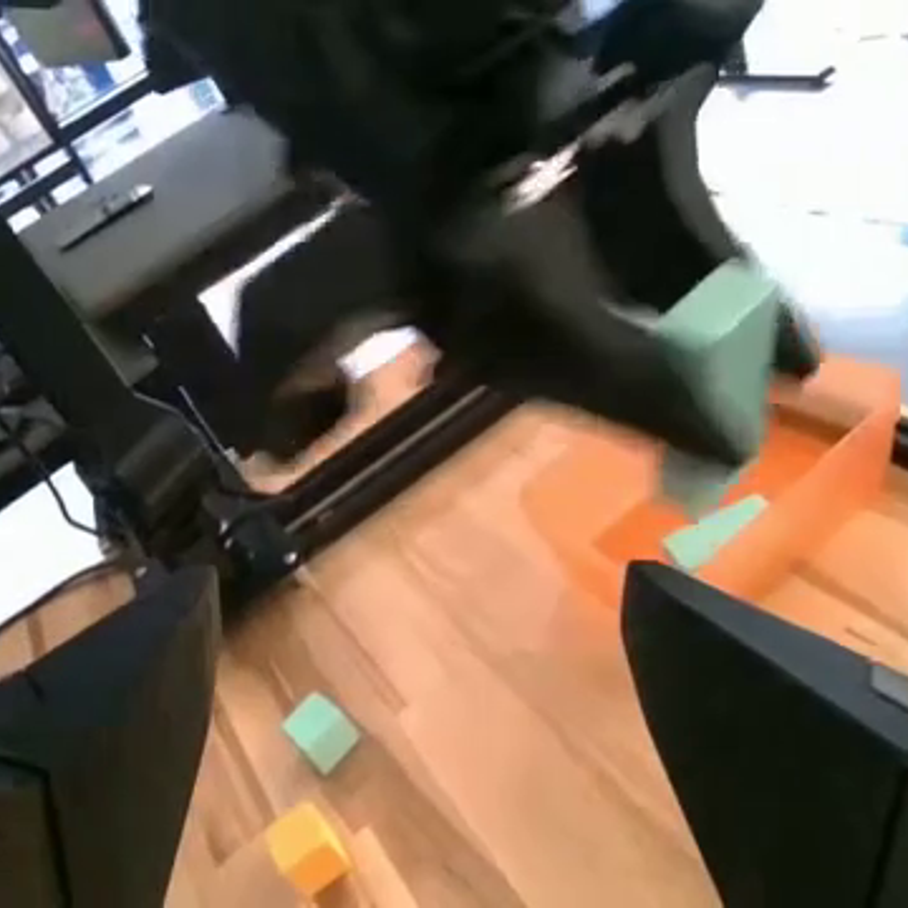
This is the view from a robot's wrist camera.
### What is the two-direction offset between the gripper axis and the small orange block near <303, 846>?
left by 3.5 cm and down by 28.2 cm

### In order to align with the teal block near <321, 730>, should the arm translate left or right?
left

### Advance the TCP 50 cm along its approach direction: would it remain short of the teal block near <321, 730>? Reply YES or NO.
NO

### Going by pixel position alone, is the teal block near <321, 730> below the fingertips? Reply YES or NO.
YES

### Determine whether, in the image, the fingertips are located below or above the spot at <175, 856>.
above

